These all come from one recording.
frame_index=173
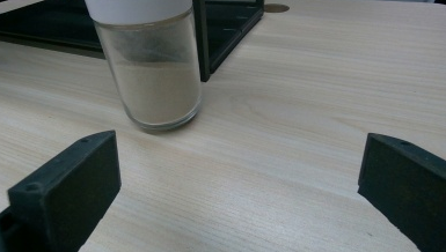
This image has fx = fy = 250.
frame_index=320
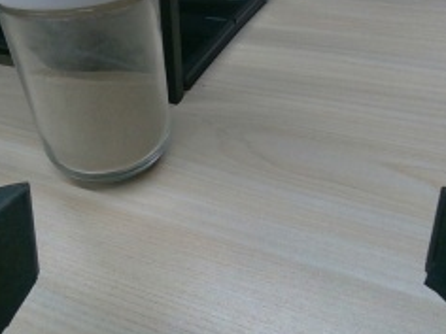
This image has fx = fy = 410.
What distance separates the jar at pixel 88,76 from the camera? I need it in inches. 6.3
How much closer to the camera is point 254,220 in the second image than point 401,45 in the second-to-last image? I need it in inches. 4.9
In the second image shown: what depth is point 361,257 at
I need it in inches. 6.6
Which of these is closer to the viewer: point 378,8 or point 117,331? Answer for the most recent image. point 117,331
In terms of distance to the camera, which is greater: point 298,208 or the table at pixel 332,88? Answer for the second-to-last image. table at pixel 332,88
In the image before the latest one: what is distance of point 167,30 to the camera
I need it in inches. 5.9
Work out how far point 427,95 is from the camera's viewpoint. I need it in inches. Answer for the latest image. 10.4
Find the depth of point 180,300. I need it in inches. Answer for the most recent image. 5.9
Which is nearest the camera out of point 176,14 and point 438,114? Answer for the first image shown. point 176,14
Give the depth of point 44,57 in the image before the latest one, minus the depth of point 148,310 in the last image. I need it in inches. 6.4
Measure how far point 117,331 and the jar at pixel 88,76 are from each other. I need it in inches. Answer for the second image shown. 3.8
